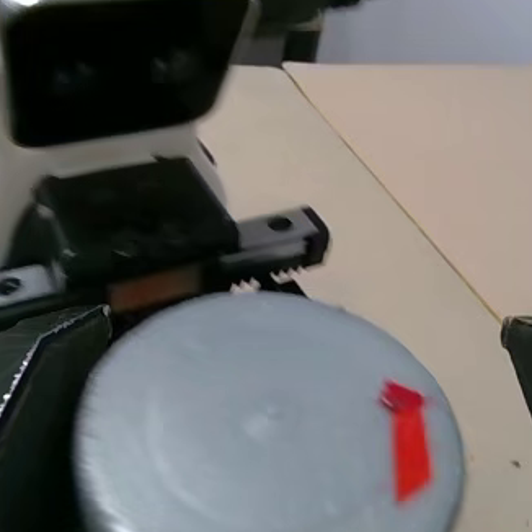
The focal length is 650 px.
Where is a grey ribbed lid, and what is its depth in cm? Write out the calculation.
Location: (232, 428)
Edges: (82, 407), (458, 499)
Apparent span = sqrt((458 - 82)^2 + (499 - 407)^2) = 387 px
Physical span ≈ 4.5 cm
Distance = focal length * physical span / apparent span = 650 * 4.5 / 387 = 7.6 cm
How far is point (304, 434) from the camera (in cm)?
7.6
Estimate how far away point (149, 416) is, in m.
0.077
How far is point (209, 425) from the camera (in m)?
0.076
